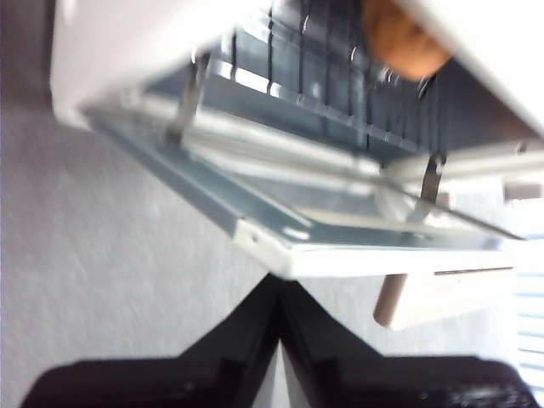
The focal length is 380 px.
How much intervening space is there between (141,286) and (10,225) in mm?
82

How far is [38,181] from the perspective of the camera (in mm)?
215

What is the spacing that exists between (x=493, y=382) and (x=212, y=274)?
0.25 metres

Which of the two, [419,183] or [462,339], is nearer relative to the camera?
[419,183]

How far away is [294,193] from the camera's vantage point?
353mm

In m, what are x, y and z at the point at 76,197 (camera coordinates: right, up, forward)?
(-0.119, 0.004, 0.228)

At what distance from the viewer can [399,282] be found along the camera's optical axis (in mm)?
183

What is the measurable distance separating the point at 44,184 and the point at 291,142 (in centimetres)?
16.7

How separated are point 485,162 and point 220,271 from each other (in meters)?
0.22

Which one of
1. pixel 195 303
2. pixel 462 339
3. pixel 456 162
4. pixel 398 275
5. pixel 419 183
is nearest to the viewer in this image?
pixel 398 275

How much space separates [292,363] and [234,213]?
41 mm

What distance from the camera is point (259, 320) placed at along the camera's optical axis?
9.4cm

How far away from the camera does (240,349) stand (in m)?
0.08

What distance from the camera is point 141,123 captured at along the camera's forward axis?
0.660 ft

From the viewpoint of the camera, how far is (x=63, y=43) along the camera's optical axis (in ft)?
0.61

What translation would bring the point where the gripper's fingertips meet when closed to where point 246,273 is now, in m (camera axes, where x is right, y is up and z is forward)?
(-0.026, -0.026, 0.188)

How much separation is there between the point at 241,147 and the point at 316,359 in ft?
0.70

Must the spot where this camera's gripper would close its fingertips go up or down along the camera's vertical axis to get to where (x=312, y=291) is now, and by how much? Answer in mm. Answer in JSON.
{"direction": "down", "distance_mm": 52}

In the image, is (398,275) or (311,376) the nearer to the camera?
(311,376)

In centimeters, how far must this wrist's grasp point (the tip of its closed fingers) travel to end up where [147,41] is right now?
9.9

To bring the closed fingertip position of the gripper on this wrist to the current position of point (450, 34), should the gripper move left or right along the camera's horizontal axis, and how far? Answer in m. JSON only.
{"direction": "right", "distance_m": 0.051}

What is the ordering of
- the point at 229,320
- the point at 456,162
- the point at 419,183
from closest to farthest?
the point at 229,320 < the point at 456,162 < the point at 419,183

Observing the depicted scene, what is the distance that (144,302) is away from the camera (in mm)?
250

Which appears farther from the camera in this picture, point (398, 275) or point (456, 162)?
point (456, 162)

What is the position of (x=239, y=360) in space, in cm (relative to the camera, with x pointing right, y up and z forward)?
(-0.7, -2.9, 7.3)

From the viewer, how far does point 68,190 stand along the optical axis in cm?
22.5

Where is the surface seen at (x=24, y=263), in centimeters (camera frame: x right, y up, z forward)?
(-13.5, -3.2, 20.7)
